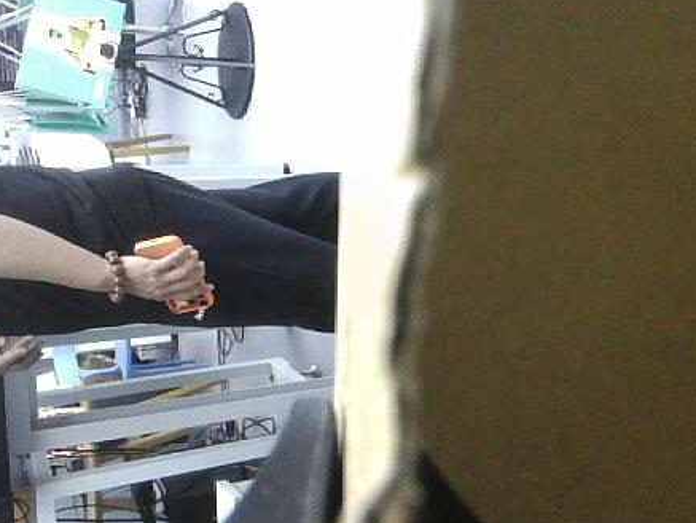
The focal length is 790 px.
Can you tell how far the surface at <180, 35> is from the camera? Round it. Reply in plain English.
The camera depth at the surface at <180, 35> is 4.5 m.
So how far away from us is the surface at <212, 86> in this picture? Round it. Reply in plain English.
From the look of it, the surface at <212, 86> is 4.2 m from the camera.
Compared with the surface at <77, 0>, is the surface at <185, 504> farther from the camera? (Y/N)
N.
The surface at <435, 522> and the surface at <199, 455>: how much farther off is the second one? Round it. Reply in plain English.
The depth offset of the surface at <199, 455> relative to the surface at <435, 522> is 2.0 m.
is the surface at <218, 471> closer than 1 m to the camera
(Y/N)
N.
Kindly provide the distance between the surface at <218, 471> and the surface at <435, 522>. Round it. Reply in plain English.
The distance separating the surface at <218, 471> and the surface at <435, 522> is roughly 2.2 m.
Say how far the surface at <180, 35> is from the surface at <185, 504>. Round it. Reply in plain English.
The distance of the surface at <180, 35> from the surface at <185, 504> is about 3.0 m.
